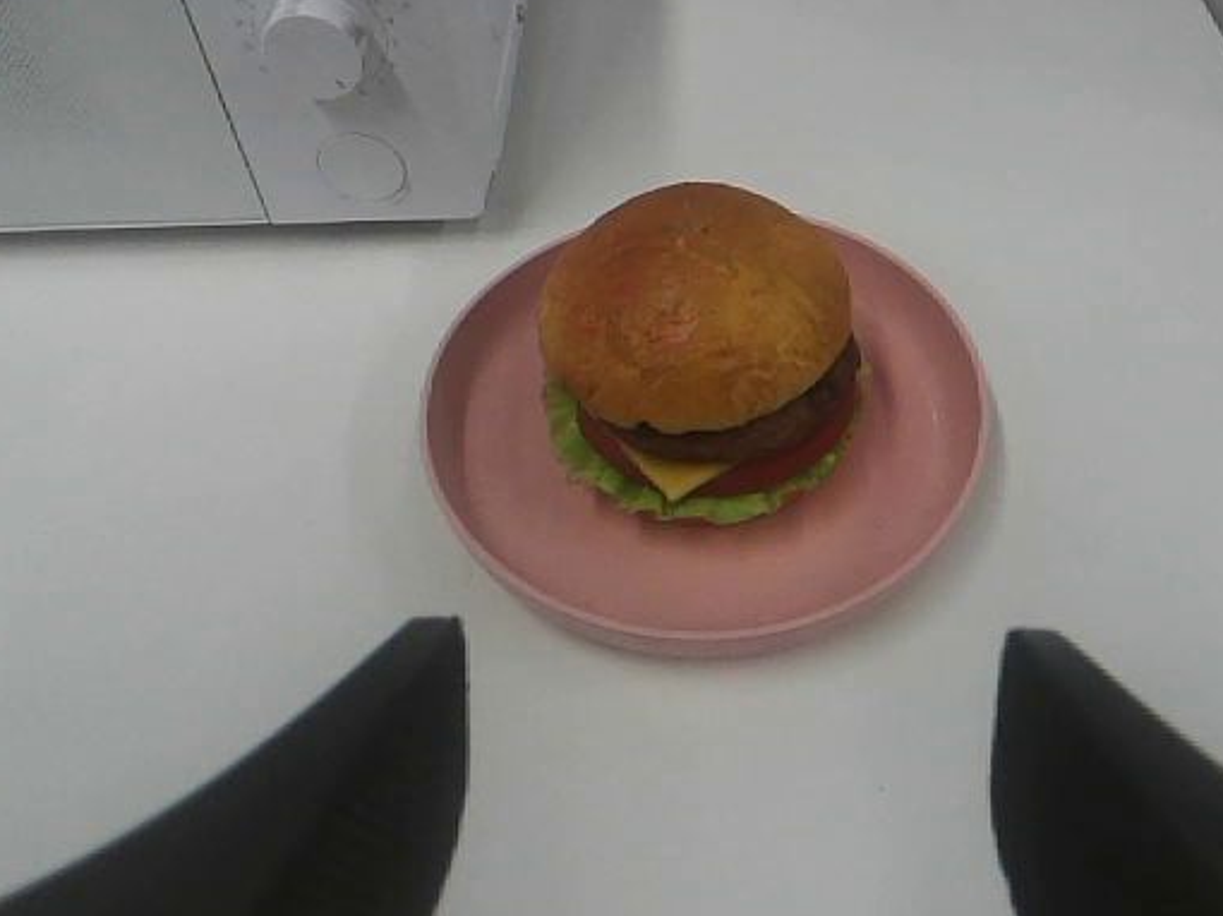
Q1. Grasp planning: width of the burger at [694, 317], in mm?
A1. 108 millimetres

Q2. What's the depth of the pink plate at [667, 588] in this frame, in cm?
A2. 40.4 centimetres

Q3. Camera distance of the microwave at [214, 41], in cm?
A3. 45.3 centimetres

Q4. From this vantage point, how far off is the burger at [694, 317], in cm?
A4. 36.7 centimetres

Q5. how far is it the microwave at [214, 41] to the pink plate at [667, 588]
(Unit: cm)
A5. 26.7 centimetres

